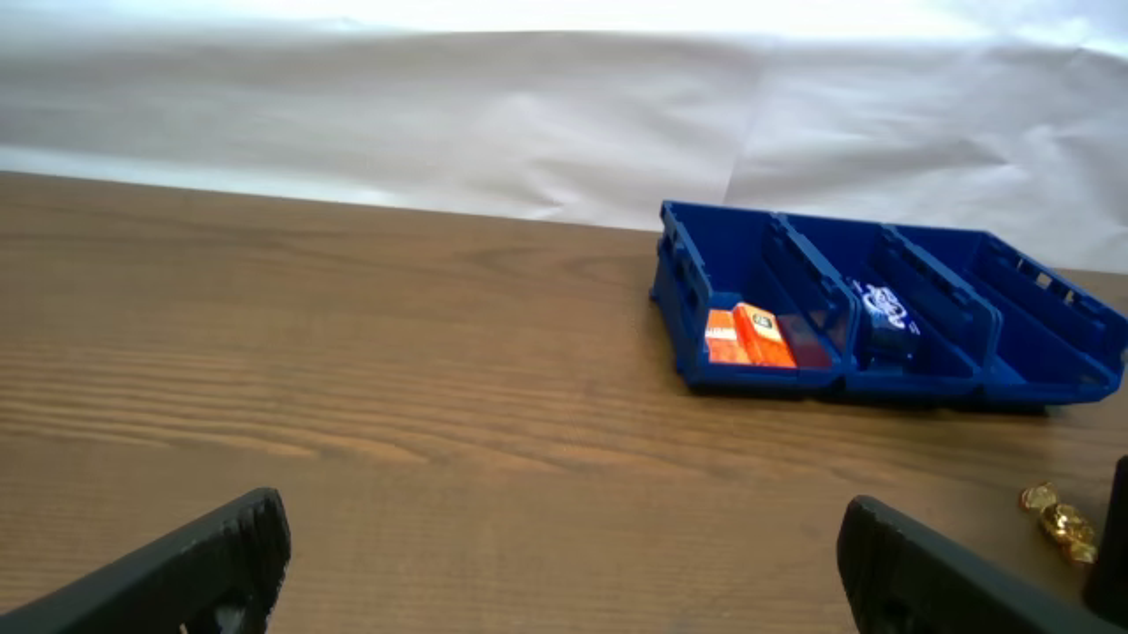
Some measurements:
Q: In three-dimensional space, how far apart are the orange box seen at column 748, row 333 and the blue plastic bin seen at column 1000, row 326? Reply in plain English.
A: It's about 15.7 cm.
